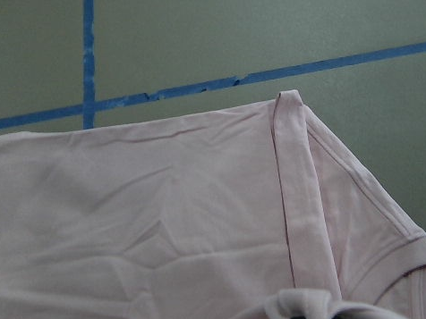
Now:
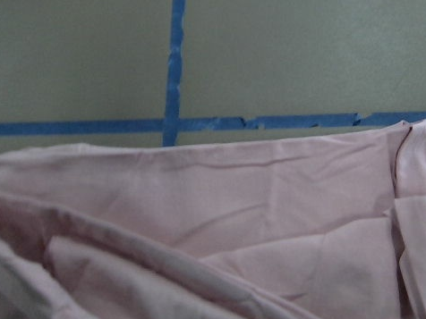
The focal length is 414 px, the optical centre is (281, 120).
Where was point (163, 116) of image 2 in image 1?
[82, 102]
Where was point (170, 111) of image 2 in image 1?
[87, 97]
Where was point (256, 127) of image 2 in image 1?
[157, 98]
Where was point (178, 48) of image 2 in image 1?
[90, 49]
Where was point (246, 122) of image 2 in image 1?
[149, 96]
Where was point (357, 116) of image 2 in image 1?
[236, 78]
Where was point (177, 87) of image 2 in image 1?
[92, 78]
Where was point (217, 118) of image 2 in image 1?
[125, 96]
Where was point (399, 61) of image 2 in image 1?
[266, 33]
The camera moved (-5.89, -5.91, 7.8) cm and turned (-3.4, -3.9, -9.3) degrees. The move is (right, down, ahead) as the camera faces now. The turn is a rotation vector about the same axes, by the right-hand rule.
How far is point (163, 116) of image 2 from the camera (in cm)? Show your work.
In image 1: (82, 102)
Lens distortion: small
With the camera's turn undone = (82, 102) rotated by (3.4, 3.9, 9.3) degrees = (122, 49)
Parallax in y = 49 - 116 = -67 px
Pixels from centre = 49 - 120 = -71 px
Depth = (focal length × move down - pixels from centre × move ahead) / parallax = (414 × (-5.91) - (-71) × 7.8) / (-67) = (-2446.74 - (-553.8)) / (-67) = -1892.94 / (-67) = 28.3 cm
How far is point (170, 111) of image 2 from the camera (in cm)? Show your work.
In image 1: (87, 97)
Lens distortion: small
With the camera's turn undone = (87, 97) rotated by (3.4, 3.9, 9.3) degrees = (127, 45)
Parallax in y = 45 - 111 = -66 px
Pixels from centre = 45 - 120 = -75 px
Depth = (focal length × move down - pixels from centre × move ahead) / parallax = (414 × (-5.91) - (-75) × 7.8) / (-66) = (-2446.74 - (-585)) / (-66) = -1861.74 / (-66) = 28.2 cm
